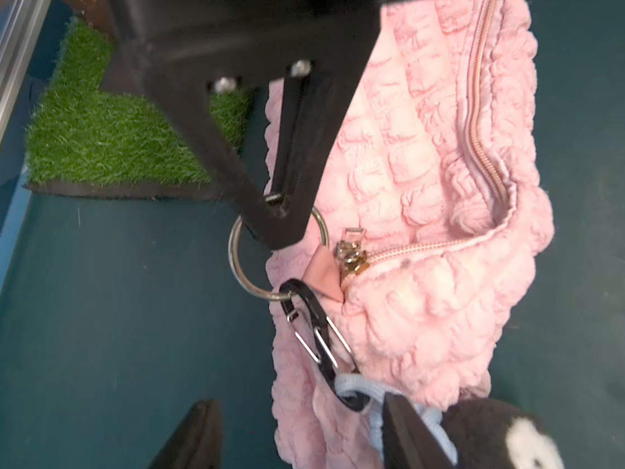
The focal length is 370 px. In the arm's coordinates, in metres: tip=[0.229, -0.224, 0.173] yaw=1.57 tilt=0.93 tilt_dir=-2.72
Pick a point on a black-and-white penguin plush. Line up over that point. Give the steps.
Black-and-white penguin plush: at (510, 462)
Where the gripper would land: (374, 372)
Offset right in the image ≈ 0.041 m
Offset up in the image ≈ -0.026 m
Image right, in the arm's axes = (cos(yaw), sin(yaw)) = (cos(1.57), sin(1.57)) = (0.001, 1.000)
Image up, in the arm's axes = (-sin(yaw), cos(yaw)) = (-1.000, 0.001)
Move = offset right × image right + offset up × image up = 0.041 × (0.001, 1.000) + (-0.026) × (-1.000, 0.001) = (0.026, 0.041) m
Target = tip + move = (0.229, -0.224) + (0.026, 0.041) = (0.255, -0.183) m
Distance to move = √(0.026² + 0.041²) = 0.049 m
Lined up to begin with (within 0.02 m)? 0.049 ≥ 0.02, so no
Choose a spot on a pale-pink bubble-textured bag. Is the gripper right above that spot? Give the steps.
Pale-pink bubble-textured bag: at (432, 172)
Where the gripper would land: (374, 372)
Offset right in the image ≈ 0.026 m
Offset up in the image ≈ 0.079 m
Image right, in the arm's axes = (cos(yaw), sin(yaw)) = (cos(1.57), sin(1.57)) = (0.001, 1.000)
Image up, in the arm's axes = (-sin(yaw), cos(yaw)) = (-1.000, 0.001)
Move = offset right × image right + offset up × image up = 0.026 × (0.001, 1.000) + 0.079 × (-1.000, 0.001) = (-0.079, 0.026) m
Target = tip + move = (0.229, -0.224) + (-0.079, 0.026) = (0.150, -0.198) m
Distance to move = √((-0.079)² + 0.026²) = 0.083 m
Lined up (within 0.02 m)? 0.083 ≥ 0.02, so no
